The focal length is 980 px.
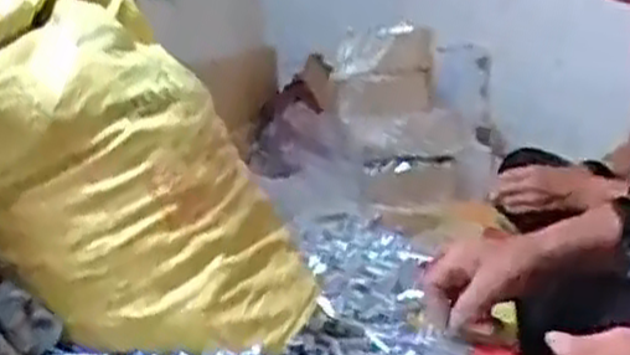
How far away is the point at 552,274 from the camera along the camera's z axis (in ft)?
3.372

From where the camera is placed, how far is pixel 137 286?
0.900m

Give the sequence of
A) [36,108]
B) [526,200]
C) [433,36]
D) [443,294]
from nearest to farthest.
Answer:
[36,108]
[443,294]
[526,200]
[433,36]

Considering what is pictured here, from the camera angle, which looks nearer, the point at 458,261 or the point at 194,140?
the point at 194,140

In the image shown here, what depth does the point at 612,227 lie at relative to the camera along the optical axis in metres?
1.088

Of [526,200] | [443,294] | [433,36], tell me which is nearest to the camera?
[443,294]

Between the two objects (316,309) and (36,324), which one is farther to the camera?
(316,309)

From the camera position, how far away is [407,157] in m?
2.048

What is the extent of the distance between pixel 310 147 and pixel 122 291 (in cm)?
169.3

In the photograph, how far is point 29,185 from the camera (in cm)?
89.9

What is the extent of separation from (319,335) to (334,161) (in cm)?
152.4

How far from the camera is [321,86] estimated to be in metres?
2.726

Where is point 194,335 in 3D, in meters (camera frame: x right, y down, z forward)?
(-0.111, 0.146, 0.897)

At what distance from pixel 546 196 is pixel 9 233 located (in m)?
0.986

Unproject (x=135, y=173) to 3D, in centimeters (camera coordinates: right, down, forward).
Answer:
(-16.4, -0.4, 88.9)

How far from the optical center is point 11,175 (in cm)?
88.5

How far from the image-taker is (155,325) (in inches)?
35.58

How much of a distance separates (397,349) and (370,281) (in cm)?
29.7

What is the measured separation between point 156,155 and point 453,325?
37.9 centimetres

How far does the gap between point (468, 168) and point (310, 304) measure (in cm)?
117.9

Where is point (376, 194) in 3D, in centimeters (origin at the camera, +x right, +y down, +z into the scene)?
(12.9, 3.5, 206.5)

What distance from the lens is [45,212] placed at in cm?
86.6

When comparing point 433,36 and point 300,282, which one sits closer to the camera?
point 300,282
